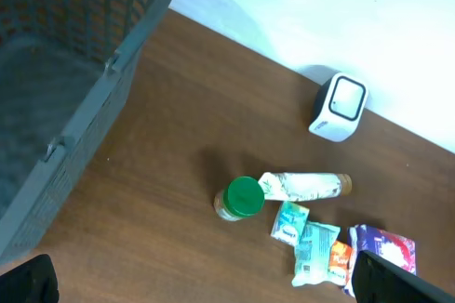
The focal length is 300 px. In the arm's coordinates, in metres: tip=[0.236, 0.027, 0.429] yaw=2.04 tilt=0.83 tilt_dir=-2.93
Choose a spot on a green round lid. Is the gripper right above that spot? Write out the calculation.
Green round lid: at (244, 193)
Where the gripper would land: (133, 269)
Offset right in the image ≈ 0.165 m
Offset up in the image ≈ 0.122 m
Image right, in the arm's axes = (cos(yaw), sin(yaw)) = (cos(2.04), sin(2.04)) = (-0.452, 0.892)
Image up, in the arm's axes = (-sin(yaw), cos(yaw)) = (-0.892, -0.452)
Move = offset right · image right + offset up · image up = 0.165 · (-0.452, 0.892) + 0.122 · (-0.892, -0.452) = (-0.183, 0.092) m
New position = tip + move = (0.236, 0.027) + (-0.183, 0.092) = (0.053, 0.119) m
Distance to move = √((-0.183)² + 0.092²) = 0.205 m
Lined up (within 0.02 m)? 0.205 ≥ 0.02, so no
